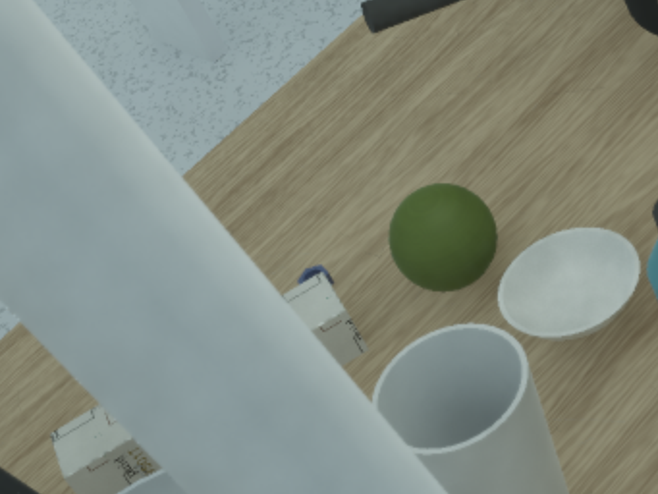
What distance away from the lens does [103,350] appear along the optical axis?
32.1 centimetres

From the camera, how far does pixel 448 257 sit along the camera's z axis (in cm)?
98.6

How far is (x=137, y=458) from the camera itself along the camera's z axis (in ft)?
3.30

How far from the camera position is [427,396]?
86.1 centimetres

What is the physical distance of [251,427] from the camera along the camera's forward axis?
0.34 meters

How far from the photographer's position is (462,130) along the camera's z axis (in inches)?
44.84

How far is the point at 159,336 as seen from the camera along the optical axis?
1.052 feet

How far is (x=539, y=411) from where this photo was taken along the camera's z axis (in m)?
0.82

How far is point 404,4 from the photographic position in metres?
1.06
